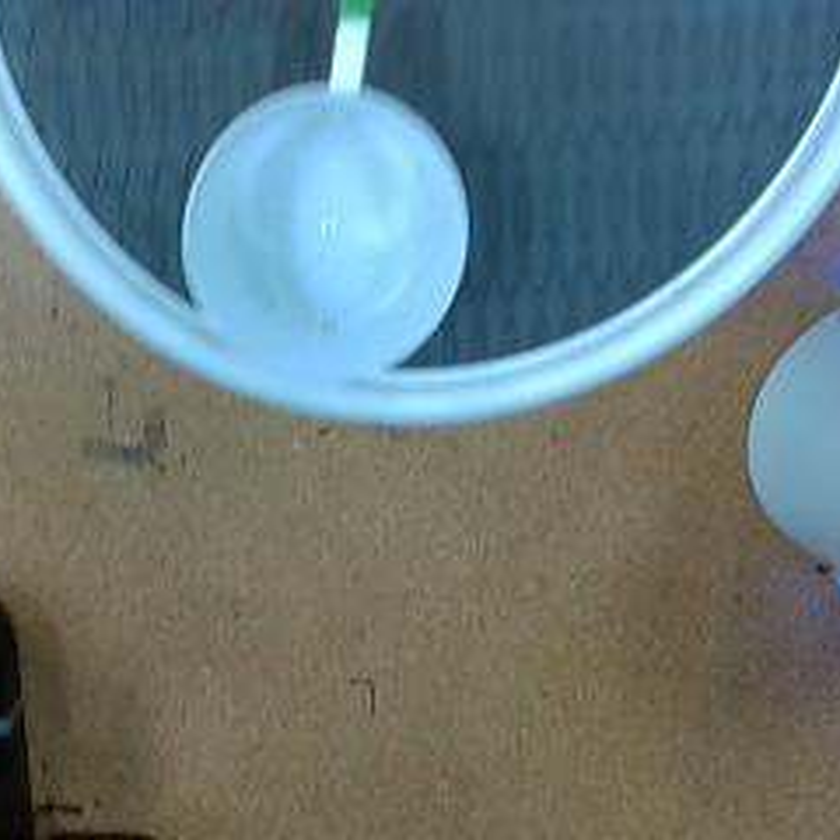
Q: Tell me the width of the cup in the real world.
A: 73 millimetres
